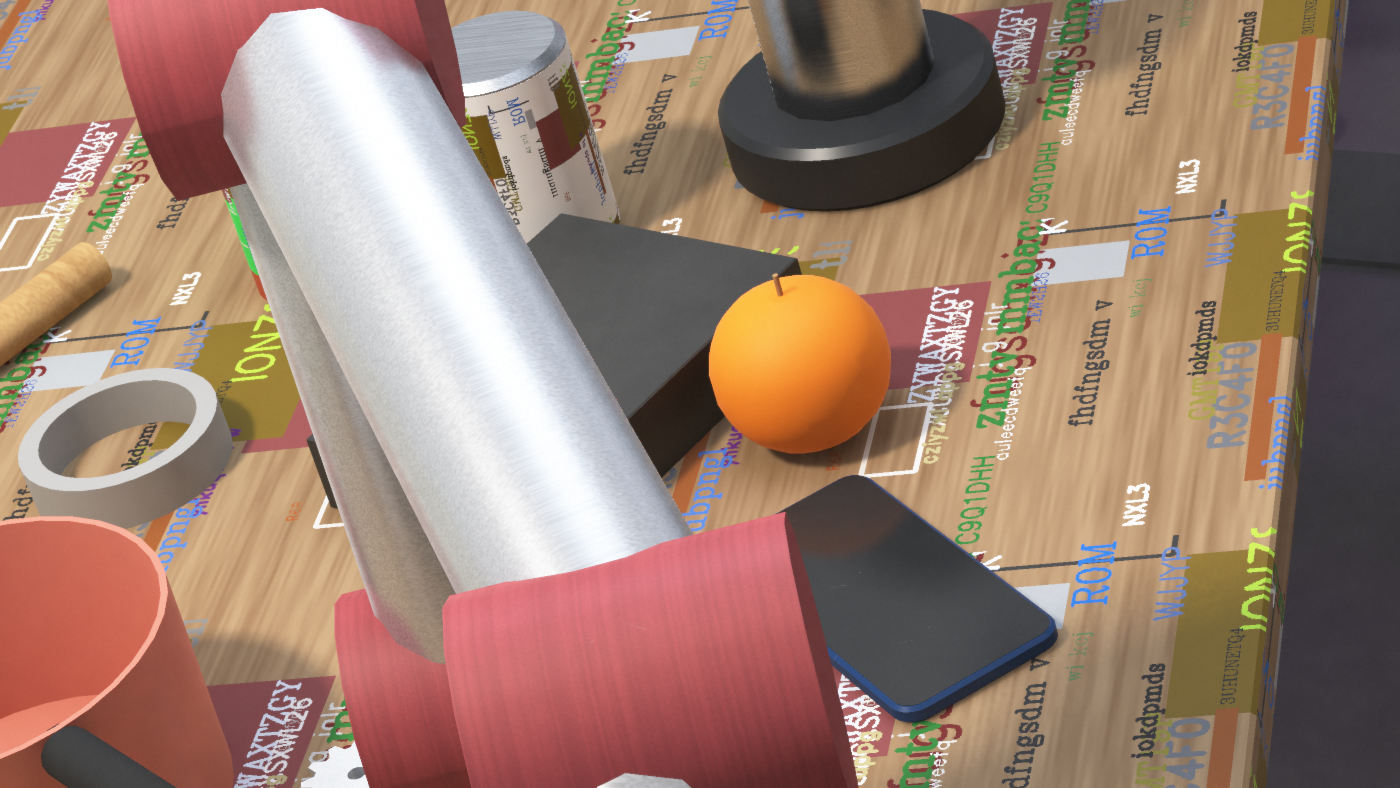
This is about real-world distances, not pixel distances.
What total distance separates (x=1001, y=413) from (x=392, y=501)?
456mm

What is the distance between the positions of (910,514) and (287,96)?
510 mm

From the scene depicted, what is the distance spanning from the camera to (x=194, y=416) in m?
1.889

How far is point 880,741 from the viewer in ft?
5.172

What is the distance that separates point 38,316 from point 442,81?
0.748 metres

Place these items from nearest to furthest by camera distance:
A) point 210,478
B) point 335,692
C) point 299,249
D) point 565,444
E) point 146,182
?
point 565,444 → point 299,249 → point 335,692 → point 210,478 → point 146,182

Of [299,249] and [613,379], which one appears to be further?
[613,379]

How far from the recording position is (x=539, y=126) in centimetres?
188.3

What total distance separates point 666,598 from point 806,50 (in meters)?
0.860

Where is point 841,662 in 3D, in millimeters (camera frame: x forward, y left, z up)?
(1612, -56, -107)

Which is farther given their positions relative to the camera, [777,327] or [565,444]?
[777,327]

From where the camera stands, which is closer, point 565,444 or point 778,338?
point 565,444

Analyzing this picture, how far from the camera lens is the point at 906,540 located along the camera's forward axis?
1.667 metres

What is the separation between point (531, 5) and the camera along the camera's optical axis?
2.166 meters

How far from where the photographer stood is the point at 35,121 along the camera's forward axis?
219.7cm

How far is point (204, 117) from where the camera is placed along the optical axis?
4.169 feet

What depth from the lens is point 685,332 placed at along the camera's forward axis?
1.783m

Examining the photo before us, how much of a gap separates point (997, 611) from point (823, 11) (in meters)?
0.381

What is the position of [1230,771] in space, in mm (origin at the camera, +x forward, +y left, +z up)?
(1511, -198, -141)

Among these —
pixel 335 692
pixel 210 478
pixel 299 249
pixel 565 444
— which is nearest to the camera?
pixel 565 444

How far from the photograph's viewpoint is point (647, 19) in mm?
2120

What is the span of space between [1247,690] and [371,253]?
0.495m

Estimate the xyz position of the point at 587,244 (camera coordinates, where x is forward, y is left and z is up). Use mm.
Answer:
(1866, 52, 69)
